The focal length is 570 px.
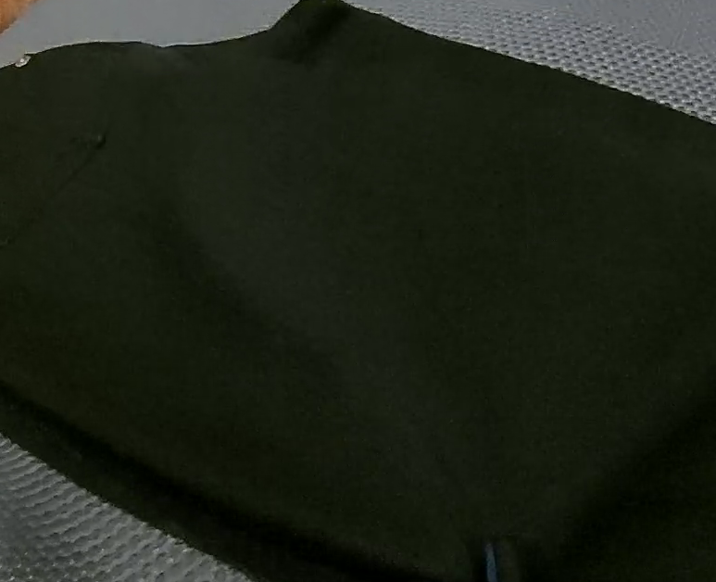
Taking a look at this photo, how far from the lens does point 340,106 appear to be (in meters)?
0.21

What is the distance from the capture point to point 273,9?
12.58 inches

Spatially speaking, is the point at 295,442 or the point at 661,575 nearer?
the point at 661,575

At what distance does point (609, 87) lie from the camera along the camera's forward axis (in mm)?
208

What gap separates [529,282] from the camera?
0.16m

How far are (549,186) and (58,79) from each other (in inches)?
10.58

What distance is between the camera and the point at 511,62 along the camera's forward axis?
0.22 m

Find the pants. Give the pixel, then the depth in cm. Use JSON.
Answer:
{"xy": [470, 300], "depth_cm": 15.8}

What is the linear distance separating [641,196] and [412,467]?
0.11 metres

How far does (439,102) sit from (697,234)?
0.343ft

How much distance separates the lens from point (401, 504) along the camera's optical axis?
0.13m

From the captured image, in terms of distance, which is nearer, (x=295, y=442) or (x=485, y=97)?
(x=295, y=442)

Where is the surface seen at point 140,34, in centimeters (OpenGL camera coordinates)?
(-15.6, 18.3, -35.4)

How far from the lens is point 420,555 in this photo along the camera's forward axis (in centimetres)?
11.7

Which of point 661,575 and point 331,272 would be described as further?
point 331,272

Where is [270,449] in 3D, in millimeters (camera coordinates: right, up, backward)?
(-23, -39, -141)

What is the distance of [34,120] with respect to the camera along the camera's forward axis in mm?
260

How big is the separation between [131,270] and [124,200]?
3.5cm
